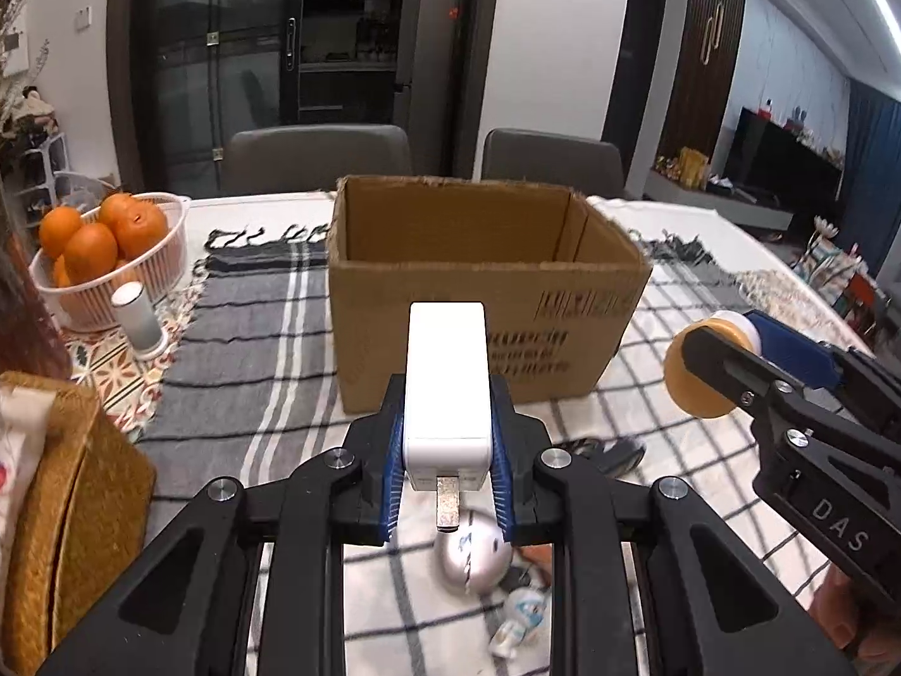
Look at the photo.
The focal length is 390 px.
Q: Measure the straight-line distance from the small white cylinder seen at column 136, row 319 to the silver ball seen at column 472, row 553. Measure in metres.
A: About 0.359 m
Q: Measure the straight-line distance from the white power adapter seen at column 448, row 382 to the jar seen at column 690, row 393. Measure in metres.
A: About 0.103 m
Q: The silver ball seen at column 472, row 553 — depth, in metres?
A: About 0.198 m
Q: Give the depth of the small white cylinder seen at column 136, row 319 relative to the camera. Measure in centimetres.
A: About 29.3 cm
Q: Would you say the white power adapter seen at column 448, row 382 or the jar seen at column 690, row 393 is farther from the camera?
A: The jar
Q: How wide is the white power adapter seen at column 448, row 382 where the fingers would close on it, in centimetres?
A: About 2.2 cm
